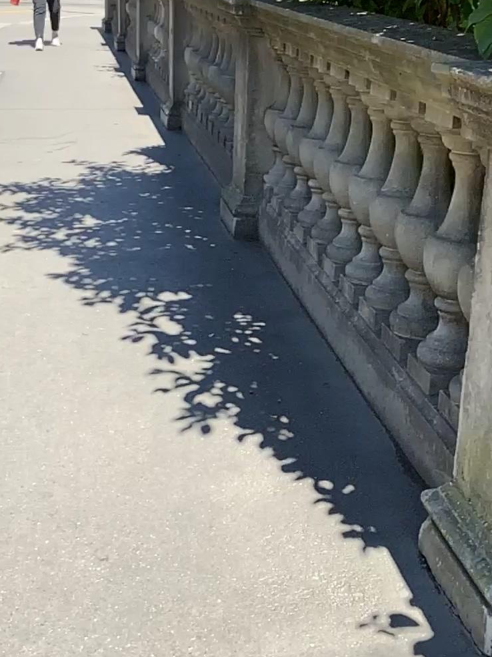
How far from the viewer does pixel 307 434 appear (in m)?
2.95

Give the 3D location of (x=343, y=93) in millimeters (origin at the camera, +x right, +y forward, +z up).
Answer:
(325, 3577, 786)

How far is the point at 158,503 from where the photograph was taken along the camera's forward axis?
2572 millimetres

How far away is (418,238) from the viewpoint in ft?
9.50

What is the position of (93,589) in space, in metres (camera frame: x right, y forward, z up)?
(-0.32, 2.23, -0.54)

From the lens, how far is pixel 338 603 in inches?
85.6

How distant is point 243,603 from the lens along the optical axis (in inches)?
85.8

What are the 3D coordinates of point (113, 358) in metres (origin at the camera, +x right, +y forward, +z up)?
(-0.43, 3.46, -0.10)

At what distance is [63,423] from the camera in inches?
118

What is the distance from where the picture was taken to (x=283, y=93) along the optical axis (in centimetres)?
444

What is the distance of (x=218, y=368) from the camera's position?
3401 mm

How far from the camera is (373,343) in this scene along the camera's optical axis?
123 inches
